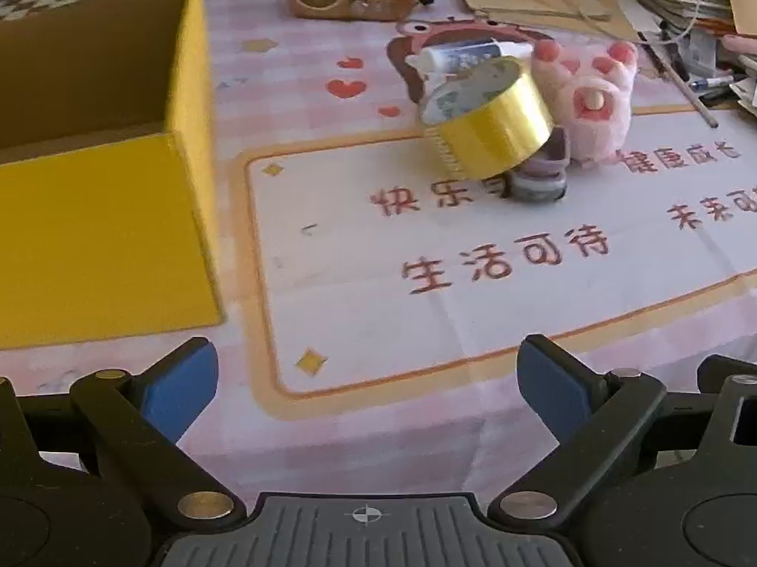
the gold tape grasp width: 2.8 in
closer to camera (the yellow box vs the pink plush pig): the yellow box
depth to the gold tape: 12.0 in
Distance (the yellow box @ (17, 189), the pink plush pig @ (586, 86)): 13.4 in
